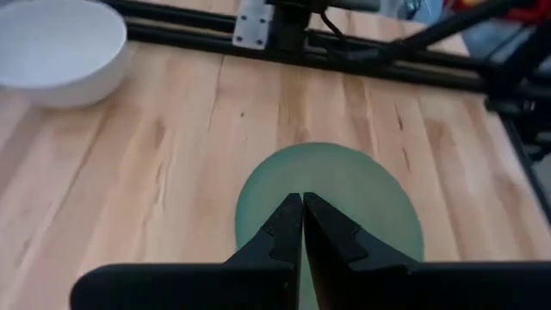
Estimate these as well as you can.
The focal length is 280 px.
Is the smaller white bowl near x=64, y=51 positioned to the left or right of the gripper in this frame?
Left.
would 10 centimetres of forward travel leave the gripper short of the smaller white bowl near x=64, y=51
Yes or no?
Yes.
